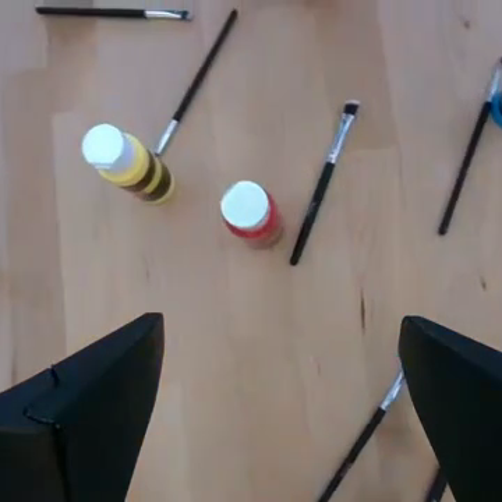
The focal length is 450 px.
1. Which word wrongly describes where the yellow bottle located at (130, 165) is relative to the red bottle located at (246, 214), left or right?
Right
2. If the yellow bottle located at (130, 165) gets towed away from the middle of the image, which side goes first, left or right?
Left
